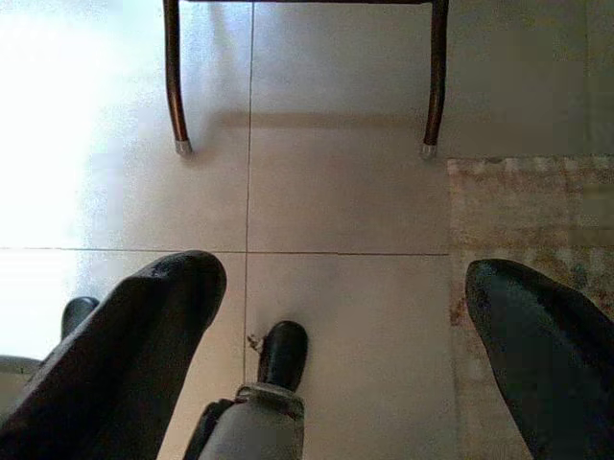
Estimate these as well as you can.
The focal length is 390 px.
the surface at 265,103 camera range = 69.3 centimeters
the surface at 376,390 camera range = 65.2 centimeters
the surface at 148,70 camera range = 70.3 centimeters
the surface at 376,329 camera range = 66.0 centimeters
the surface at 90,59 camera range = 70.8 centimeters
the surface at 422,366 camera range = 65.7 centimeters
